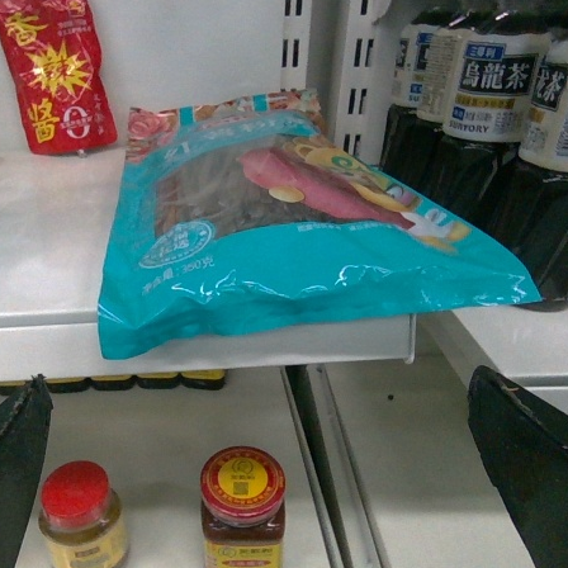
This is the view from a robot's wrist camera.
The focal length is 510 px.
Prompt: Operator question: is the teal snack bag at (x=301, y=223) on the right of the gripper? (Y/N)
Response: Y

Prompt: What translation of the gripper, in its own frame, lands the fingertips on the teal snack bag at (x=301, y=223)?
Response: right: 3.8cm / down: 3.3cm / forward: 16.3cm

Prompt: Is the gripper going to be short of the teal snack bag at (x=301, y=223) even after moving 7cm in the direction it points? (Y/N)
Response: Y

